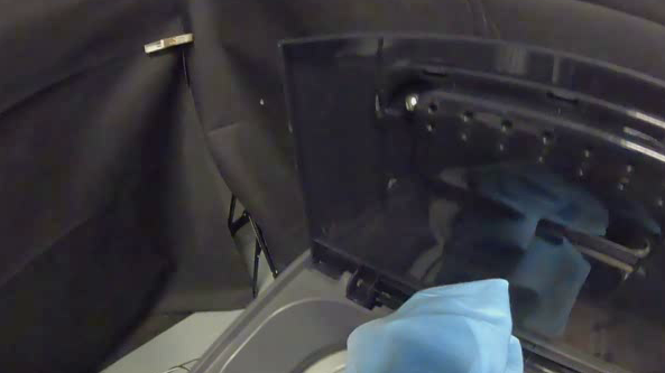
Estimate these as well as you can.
From the camera, how far is the point at (196, 165)? Roughly is fine. Around 94 cm.
Not the pixel distance, the real one: how far is the point at (572, 45) from the lid at (571, 213)? Roughly is fine. 33 cm or so.
Need depth of the lid at (571, 213) from the camera. Roughly is fine. Maybe 15 cm.
How far does the camera sit from the point at (653, 42)? Roughly is fine. 26 cm, roughly.
